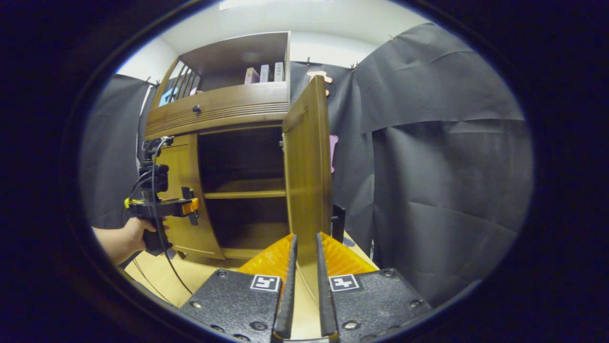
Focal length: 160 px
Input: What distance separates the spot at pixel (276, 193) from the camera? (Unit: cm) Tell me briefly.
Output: 44.2 centimetres, roughly.
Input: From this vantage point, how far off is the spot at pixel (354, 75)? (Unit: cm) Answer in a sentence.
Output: It's 101.0 centimetres away.
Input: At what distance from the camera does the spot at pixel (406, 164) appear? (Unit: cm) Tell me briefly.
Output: 58.9 centimetres or so.
